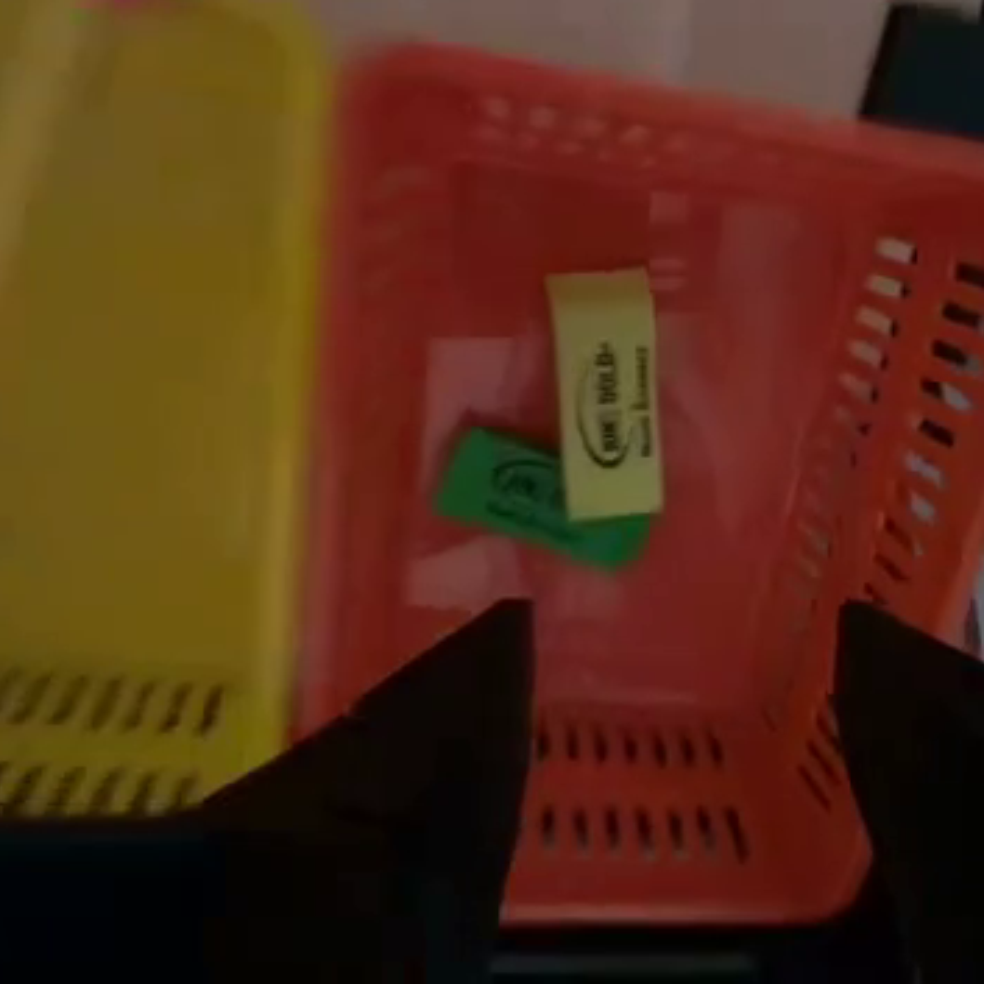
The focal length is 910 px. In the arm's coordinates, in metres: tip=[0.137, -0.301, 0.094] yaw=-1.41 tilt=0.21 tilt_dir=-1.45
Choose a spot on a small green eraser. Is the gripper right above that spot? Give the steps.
Small green eraser: pixel (503, 494)
Spot straight below the gripper: (579, 446)
Error right in the image ≈ -0.015 m
Error up in the image ≈ -0.013 m
Image right, in the arm's axes = (cos(yaw), sin(yaw)) = (cos(-1.41), sin(-1.41)) = (0.160, -0.987)
Image up, in the arm's axes = (-sin(yaw), cos(yaw)) = (0.987, 0.160)
Move = error right × image right + error up × image up = -0.015 × (0.160, -0.987) + (-0.013) × (0.987, 0.160) = (-0.015, 0.013) m
Goal = tip + move = (0.137, -0.301) + (-0.015, 0.013) = (0.122, -0.288) m
Distance to move = √((-0.015)² + 0.013²) = 0.01985 m
Lined up (within 0.02 m)? 0.01985 < 0.02, so yes
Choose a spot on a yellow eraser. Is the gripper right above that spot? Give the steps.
Yellow eraser: pixel (600, 302)
Spot straight below the gripper: (579, 446)
Error right in the image ≈ 0.004 m
Error up in the image ≈ 0.030 m
Image right, in the arm's axes = (cos(yaw), sin(yaw)) = (cos(-1.41), sin(-1.41)) = (0.160, -0.987)
Image up, in the arm's axes = (-sin(yaw), cos(yaw)) = (0.987, 0.160)
Move = error right × image right + error up × image up = 0.004 × (0.160, -0.987) + 0.030 × (0.987, 0.160) = (0.030, 0.001) m
Goal = tip + move = (0.137, -0.301) + (0.030, 0.001) = (0.167, -0.300) m
Distance to move = √(0.030² + 0.001²) = 0.030 m
Lined up (within 0.02 m)? 0.030 ≥ 0.02, so no
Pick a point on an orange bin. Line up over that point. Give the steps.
Orange bin: pixel (868, 255)
Spot straight below the gripper: (579, 446)
Error right in the image ≈ 0.063 m
Error up in the image ≈ 0.036 m
Image right, in the arm's axes = (cos(yaw), sin(yaw)) = (cos(-1.41), sin(-1.41)) = (0.160, -0.987)
Image up, in the arm's axes = (-sin(yaw), cos(yaw)) = (0.987, 0.160)
Move = error right × image right + error up × image up = 0.063 × (0.160, -0.987) + 0.036 × (0.987, 0.160) = (0.046, -0.056) m
Goal = tip + move = (0.137, -0.301) + (0.046, -0.056) = (0.183, -0.357) m
Distance to move = √(0.046² + (-0.056)²) = 0.072 m
Lined up before the move (within 0.02 m)? 0.072 ≥ 0.02, so no
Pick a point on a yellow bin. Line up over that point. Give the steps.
Yellow bin: pixel (20, 151)
Spot straight below the gripper: (579, 446)
Error right in the image ≈ -0.099 m
Error up in the image ≈ 0.059 m
Image right, in the arm's axes = (cos(yaw), sin(yaw)) = (cos(-1.41), sin(-1.41)) = (0.160, -0.987)
Image up, in the arm's axes = (-sin(yaw), cos(yaw)) = (0.987, 0.160)
Move = error right × image right + error up × image up = -0.099 × (0.160, -0.987) + 0.059 × (0.987, 0.160) = (0.042, 0.107) m
Goal = tip + move = (0.137, -0.301) + (0.042, 0.107) = (0.179, -0.194) m
Distance to move = √(0.042² + 0.107²) = 0.115 m
Lined up before the move (within 0.02 m)? 0.115 ≥ 0.02, so no
